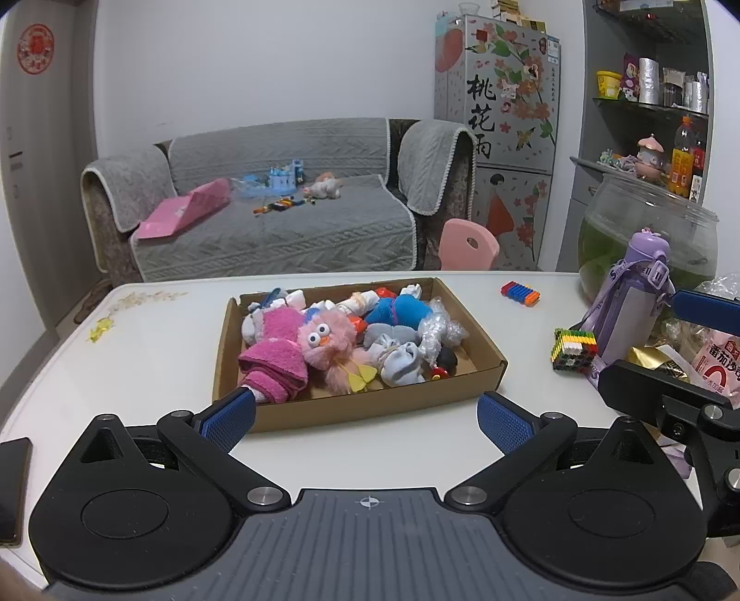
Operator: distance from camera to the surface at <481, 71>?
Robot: 111.6 cm.
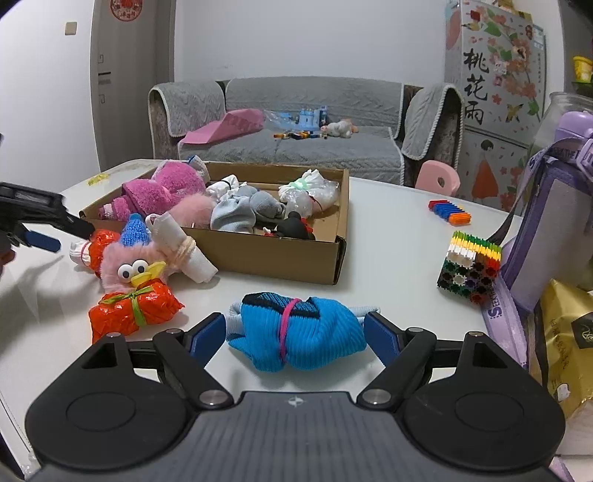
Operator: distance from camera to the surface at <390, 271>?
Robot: 27.3 cm.
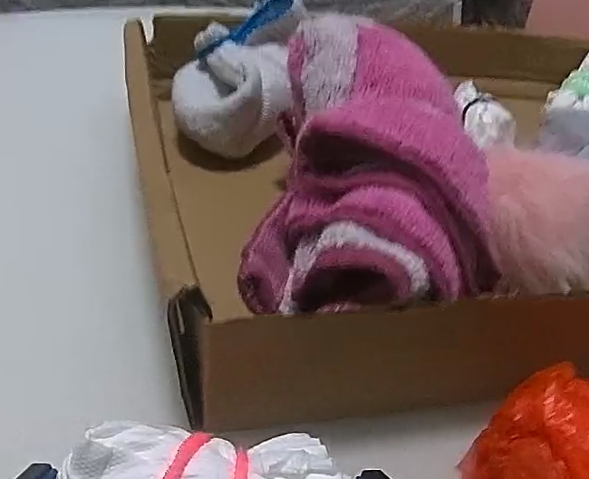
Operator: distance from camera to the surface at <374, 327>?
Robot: 16.9 cm.
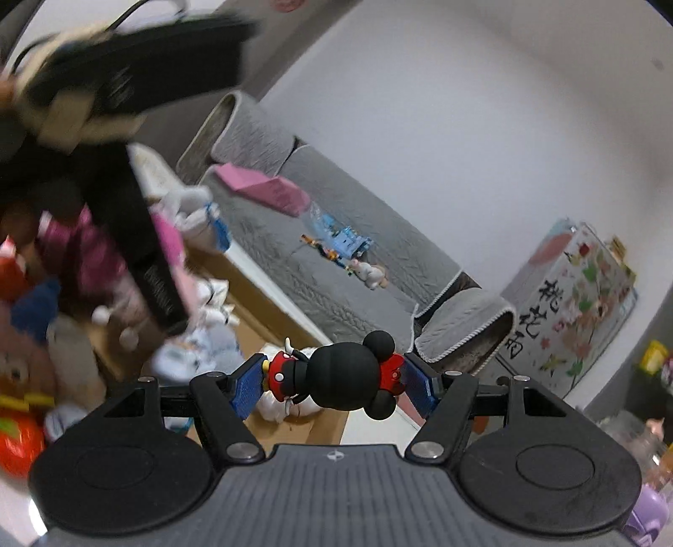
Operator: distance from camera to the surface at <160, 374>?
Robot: 16.5 cm.
